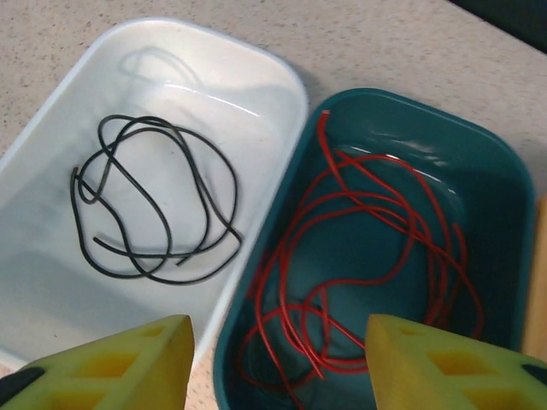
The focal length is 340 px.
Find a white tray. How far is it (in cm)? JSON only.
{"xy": [179, 72], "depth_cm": 28.7}
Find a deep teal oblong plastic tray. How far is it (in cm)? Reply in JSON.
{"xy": [479, 179], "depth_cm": 26.2}
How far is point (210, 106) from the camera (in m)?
0.298
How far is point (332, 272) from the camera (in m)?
0.259
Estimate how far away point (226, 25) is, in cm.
33.8
